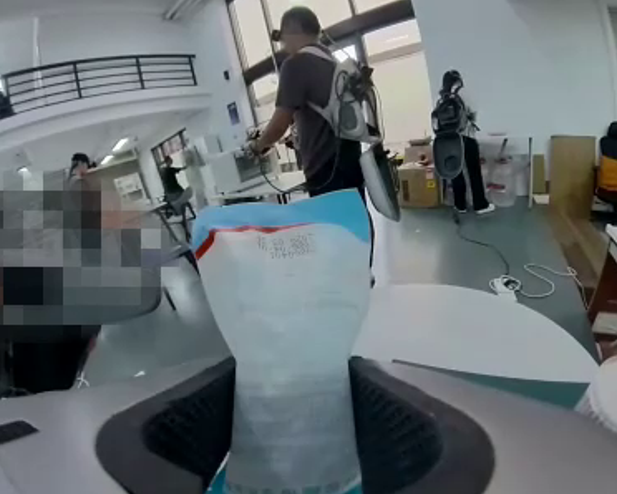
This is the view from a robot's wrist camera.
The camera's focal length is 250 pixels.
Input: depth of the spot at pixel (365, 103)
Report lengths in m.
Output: 1.07
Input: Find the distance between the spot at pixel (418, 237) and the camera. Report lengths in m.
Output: 2.27
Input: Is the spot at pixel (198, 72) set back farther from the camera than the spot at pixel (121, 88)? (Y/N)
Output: Y
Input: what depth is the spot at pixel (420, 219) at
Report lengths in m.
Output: 2.65
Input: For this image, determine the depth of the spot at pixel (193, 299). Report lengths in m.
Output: 2.00
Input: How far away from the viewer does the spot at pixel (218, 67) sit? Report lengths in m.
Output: 4.64
